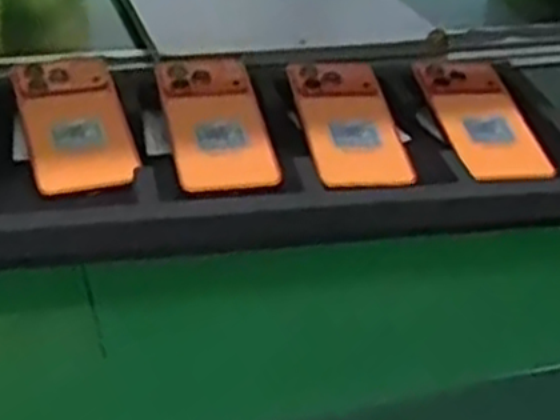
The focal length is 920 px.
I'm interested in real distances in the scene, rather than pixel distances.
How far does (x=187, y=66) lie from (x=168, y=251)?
19.1cm

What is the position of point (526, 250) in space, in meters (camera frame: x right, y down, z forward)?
(0.173, 0.028, 0.645)

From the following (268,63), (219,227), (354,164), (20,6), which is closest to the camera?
(219,227)

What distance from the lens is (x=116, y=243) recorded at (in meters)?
0.588

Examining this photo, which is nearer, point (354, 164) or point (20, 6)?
point (354, 164)

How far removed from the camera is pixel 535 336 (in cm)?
66.0

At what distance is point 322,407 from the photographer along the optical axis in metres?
0.665

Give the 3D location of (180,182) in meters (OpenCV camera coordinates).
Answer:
(-0.070, -0.020, 0.651)

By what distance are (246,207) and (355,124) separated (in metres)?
0.127

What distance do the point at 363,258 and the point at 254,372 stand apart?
111mm

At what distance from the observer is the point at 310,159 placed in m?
0.659

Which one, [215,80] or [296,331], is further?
[215,80]

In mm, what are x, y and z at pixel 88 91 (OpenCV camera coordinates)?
(-146, -91, 708)

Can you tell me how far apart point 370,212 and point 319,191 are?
39mm

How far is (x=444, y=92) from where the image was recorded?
75.3cm

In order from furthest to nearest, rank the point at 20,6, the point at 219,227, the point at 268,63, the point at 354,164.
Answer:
the point at 20,6 > the point at 268,63 > the point at 354,164 > the point at 219,227

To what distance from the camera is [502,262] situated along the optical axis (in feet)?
2.144

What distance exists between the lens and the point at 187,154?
67.0 centimetres

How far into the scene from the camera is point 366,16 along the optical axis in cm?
93.7

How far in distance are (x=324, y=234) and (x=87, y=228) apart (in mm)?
167

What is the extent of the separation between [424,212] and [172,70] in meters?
0.237

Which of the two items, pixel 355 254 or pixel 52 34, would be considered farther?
pixel 52 34

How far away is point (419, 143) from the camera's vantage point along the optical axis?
2.377 feet
